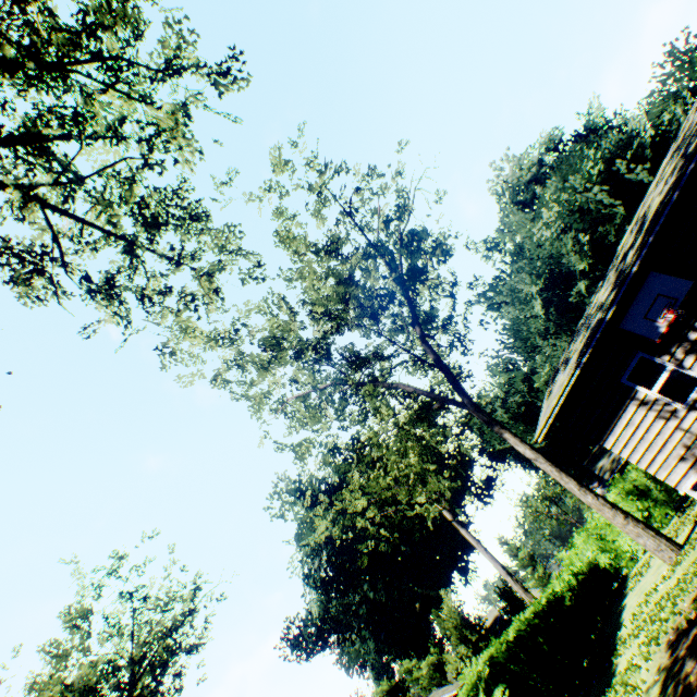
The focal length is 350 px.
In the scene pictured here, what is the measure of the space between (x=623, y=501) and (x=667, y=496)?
2156 mm

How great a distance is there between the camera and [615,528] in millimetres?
21734

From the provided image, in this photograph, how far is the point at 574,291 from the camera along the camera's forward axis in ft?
91.6

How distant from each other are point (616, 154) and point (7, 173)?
3523 cm

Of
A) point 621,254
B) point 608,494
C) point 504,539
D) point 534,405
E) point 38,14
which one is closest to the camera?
point 38,14

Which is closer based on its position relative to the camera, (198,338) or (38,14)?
(38,14)

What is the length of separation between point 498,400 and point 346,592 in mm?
36412

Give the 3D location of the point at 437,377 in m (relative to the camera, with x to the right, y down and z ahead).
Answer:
(8.81, 2.86, 34.59)

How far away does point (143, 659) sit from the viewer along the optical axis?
108 feet

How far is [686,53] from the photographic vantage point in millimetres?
26953

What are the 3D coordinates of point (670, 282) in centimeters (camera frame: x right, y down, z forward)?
(859, -176, 930)

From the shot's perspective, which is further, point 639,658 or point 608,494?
point 608,494

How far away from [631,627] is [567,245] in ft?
88.0

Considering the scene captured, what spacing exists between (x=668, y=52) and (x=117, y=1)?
38581 mm

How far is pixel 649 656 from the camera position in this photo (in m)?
7.54

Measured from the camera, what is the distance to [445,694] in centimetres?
4444

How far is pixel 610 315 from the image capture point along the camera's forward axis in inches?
381

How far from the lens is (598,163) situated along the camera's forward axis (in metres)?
26.9

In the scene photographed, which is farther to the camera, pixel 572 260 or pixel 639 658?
pixel 572 260

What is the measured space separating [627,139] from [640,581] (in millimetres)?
28956

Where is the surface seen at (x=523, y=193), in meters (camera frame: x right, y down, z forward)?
(20.45, -18.16, 40.78)

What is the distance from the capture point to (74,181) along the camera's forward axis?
26.1 feet

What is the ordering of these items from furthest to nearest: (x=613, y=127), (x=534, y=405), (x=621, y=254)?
(x=534, y=405) → (x=613, y=127) → (x=621, y=254)
